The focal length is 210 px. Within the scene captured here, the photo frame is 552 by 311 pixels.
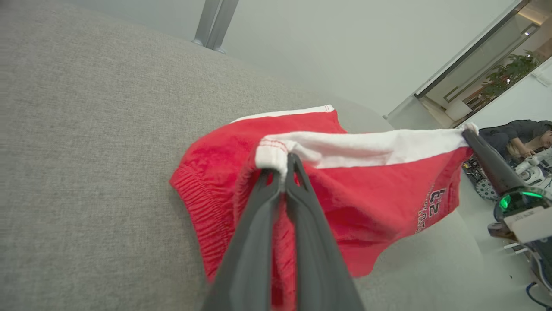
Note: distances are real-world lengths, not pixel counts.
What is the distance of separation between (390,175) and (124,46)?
30.9 cm

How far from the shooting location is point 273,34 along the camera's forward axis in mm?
646

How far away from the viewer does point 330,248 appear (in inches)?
2.29

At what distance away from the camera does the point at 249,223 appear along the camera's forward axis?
6.4cm

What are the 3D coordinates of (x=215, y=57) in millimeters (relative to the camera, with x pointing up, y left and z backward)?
(145, 97, -334)

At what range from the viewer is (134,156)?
0.522 feet

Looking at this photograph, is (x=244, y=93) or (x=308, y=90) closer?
(x=244, y=93)

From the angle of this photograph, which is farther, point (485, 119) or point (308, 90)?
point (485, 119)

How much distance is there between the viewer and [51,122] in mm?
142

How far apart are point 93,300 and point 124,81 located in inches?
7.03

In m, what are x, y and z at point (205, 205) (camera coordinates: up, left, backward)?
(-0.041, 0.052, -0.152)

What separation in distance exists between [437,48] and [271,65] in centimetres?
73.5

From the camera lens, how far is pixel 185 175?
0.16m

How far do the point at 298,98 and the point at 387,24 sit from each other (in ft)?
1.97

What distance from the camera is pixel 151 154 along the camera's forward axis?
0.17 m

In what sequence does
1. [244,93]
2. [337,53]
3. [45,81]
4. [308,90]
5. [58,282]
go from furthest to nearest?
[337,53] > [308,90] > [244,93] > [45,81] > [58,282]

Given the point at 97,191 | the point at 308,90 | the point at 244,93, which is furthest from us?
the point at 308,90

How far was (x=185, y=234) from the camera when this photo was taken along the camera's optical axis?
0.481ft

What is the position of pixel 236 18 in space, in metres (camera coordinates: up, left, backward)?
(0.364, 0.111, -0.582)

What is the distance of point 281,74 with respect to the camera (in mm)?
770

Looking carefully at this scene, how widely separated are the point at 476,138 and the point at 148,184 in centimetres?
34.6

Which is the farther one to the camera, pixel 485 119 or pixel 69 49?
pixel 485 119

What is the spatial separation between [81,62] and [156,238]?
180mm
